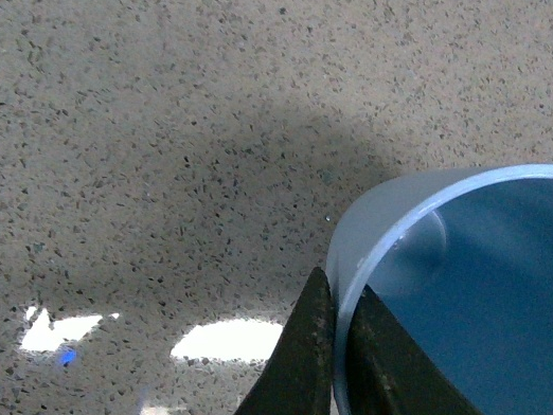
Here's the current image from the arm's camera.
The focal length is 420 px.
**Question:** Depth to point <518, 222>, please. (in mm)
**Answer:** 129 mm

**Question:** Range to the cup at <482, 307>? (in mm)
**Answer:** 148 mm

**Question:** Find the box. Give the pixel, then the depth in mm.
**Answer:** No box in view

